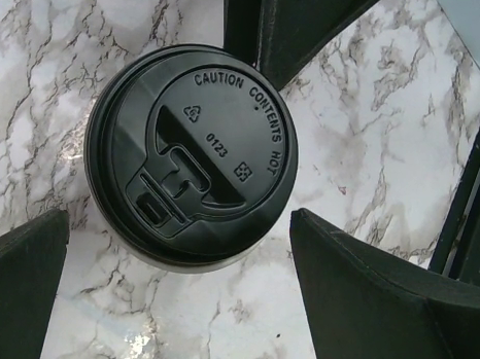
Exercise: find the lateral displacement from the fingertips to the black lid. [cm]
That's 0.6 centimeters to the right.
How far forward of the tool tip is the black lid, along the tool axis in cm?
Roughly 2.6 centimeters ahead of the tips.
